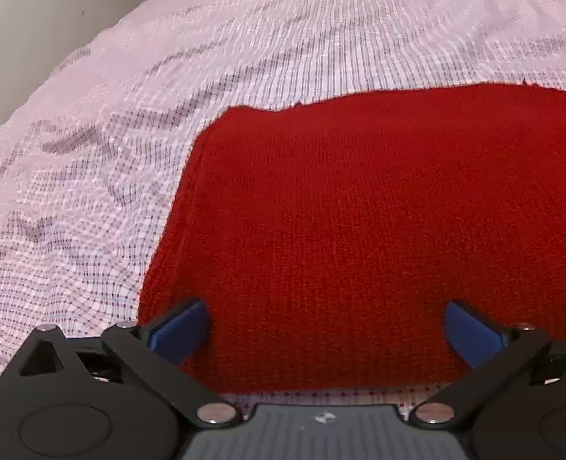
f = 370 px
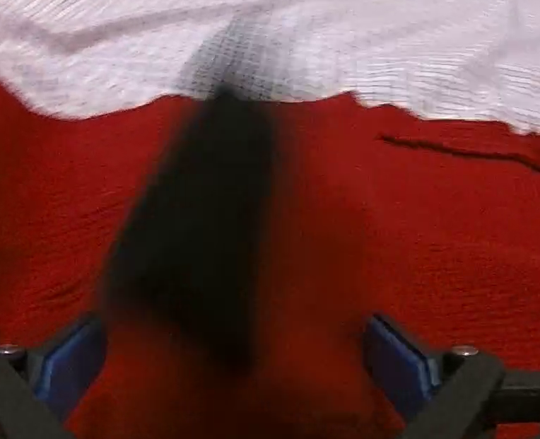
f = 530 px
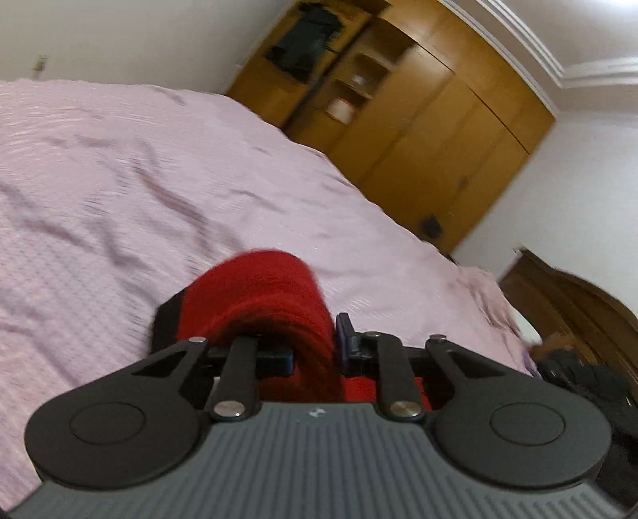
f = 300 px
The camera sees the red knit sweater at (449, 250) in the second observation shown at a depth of 24.3 centimeters.
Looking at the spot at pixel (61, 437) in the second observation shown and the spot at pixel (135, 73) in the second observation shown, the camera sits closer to the spot at pixel (61, 437) in the second observation shown.
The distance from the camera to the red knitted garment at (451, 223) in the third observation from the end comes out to 15.9 centimeters.
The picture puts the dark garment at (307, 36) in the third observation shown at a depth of 248.4 centimeters.
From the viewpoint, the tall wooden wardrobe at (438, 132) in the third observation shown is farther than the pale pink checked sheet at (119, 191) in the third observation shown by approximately 225.5 centimeters.
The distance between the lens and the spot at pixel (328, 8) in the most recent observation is 252.8 centimeters.
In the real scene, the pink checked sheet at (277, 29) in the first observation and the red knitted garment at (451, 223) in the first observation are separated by 46.7 centimeters, point to point.
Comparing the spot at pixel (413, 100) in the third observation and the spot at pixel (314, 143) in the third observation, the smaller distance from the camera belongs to the spot at pixel (413, 100) in the third observation.
